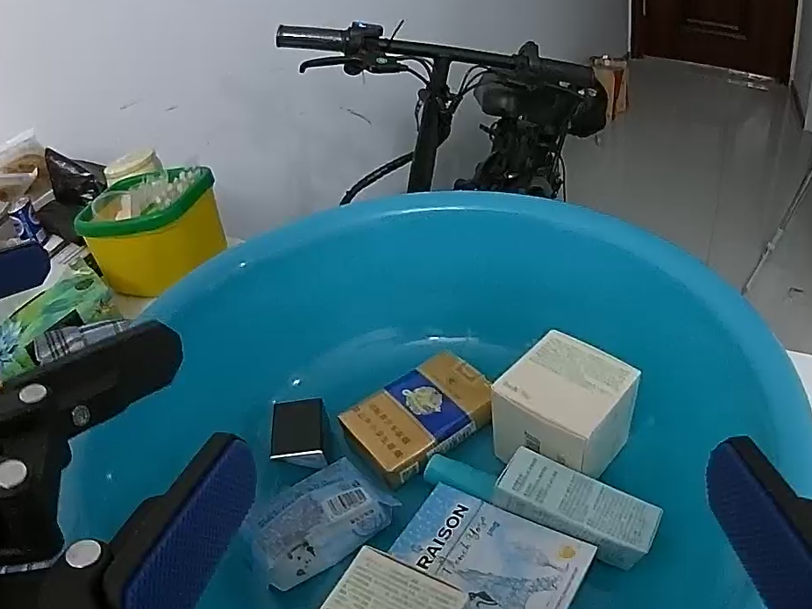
Suppose the small black box @ (296, 423) and the white box @ (565, 403) traded containers that were each made to measure. Which would end up not fitting, the small black box @ (296, 423) or the white box @ (565, 403)?

The white box

Is it a mistake to try to cover the white box @ (565, 403) with a cloth cut exactly to the outline of the small black box @ (296, 423)?

Yes

